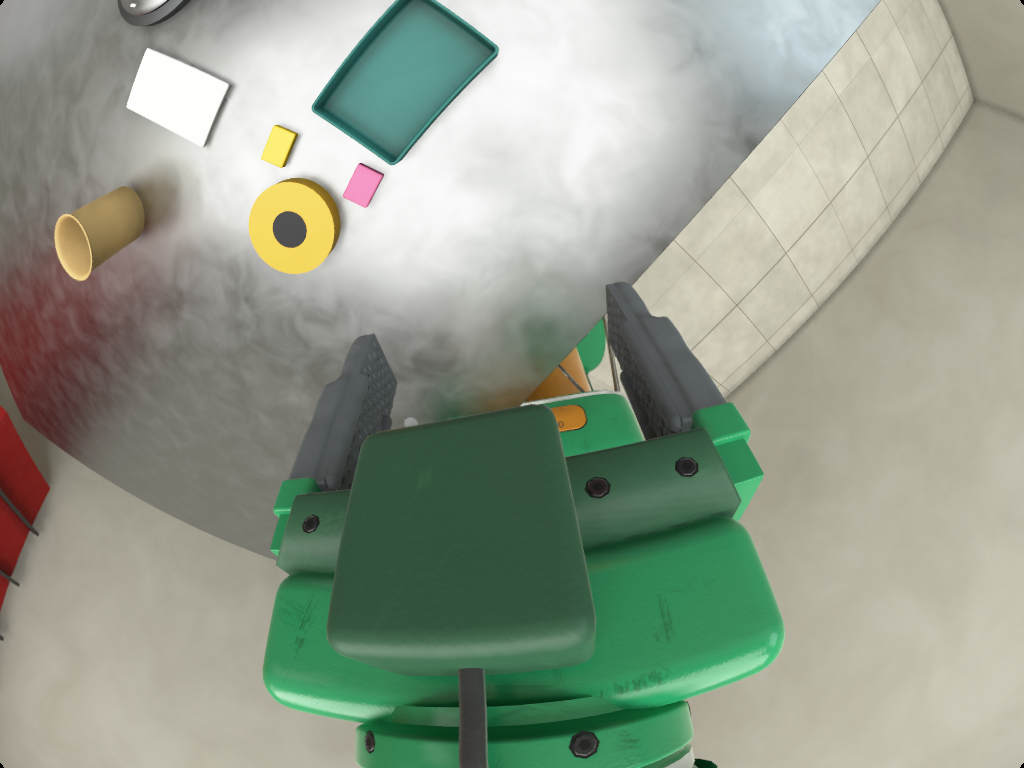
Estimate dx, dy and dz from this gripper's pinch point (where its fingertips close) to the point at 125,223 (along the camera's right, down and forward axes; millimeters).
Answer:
(-435, -164, 93)

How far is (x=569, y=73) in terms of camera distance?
260mm

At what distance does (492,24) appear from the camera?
0.742 ft

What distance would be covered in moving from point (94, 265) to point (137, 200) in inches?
3.82

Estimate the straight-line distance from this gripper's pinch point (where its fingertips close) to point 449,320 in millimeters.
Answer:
282

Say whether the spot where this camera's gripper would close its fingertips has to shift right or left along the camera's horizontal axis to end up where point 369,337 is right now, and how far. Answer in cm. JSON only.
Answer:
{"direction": "left", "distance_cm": 5.1}

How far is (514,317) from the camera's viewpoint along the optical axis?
1.413 ft

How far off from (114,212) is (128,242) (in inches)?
2.09

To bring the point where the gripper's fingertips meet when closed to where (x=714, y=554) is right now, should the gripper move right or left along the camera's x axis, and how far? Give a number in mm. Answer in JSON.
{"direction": "right", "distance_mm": 40}

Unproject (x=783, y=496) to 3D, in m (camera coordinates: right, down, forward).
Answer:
(1.061, 0.440, 1.195)

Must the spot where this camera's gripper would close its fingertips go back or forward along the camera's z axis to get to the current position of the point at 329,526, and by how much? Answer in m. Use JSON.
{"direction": "back", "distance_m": 0.086}

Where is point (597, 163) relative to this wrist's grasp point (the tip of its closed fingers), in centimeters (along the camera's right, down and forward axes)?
(8.9, -19.1, 16.3)

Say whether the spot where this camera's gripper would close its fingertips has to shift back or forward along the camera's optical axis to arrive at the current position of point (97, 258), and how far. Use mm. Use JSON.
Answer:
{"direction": "forward", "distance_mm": 65}

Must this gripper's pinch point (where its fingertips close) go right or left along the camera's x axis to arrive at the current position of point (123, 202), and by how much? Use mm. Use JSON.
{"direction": "left", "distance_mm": 438}

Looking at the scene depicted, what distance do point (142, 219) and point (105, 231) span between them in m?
0.067

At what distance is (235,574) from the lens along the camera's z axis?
1304mm

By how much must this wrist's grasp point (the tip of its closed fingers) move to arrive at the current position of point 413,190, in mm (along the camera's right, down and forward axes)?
(-87, -165, 170)

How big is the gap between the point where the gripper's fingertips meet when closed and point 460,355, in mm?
309

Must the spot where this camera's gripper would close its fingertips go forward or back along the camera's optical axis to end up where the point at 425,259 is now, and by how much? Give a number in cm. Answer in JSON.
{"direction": "forward", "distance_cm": 21.9}

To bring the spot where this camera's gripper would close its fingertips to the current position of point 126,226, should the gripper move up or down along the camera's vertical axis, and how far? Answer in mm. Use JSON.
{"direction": "up", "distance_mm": 161}
